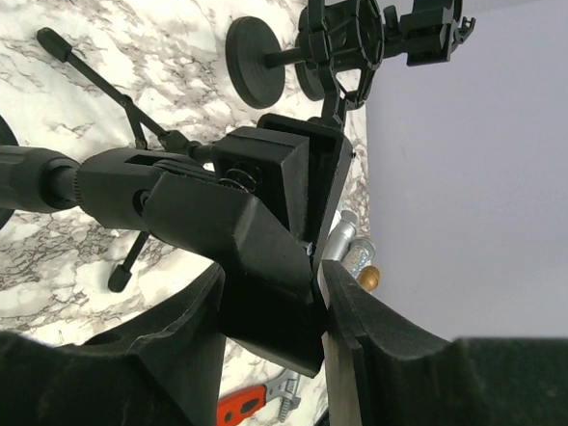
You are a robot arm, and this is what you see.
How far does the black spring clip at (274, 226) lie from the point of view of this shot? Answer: 0.123 meters.
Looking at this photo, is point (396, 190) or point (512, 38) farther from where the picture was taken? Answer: Point (396, 190).
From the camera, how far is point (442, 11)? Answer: 0.333 meters.
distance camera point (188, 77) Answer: 0.392 meters.
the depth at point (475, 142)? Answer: 0.772 meters.
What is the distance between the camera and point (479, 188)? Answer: 0.780 meters.
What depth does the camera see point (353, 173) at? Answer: 0.786 meters.
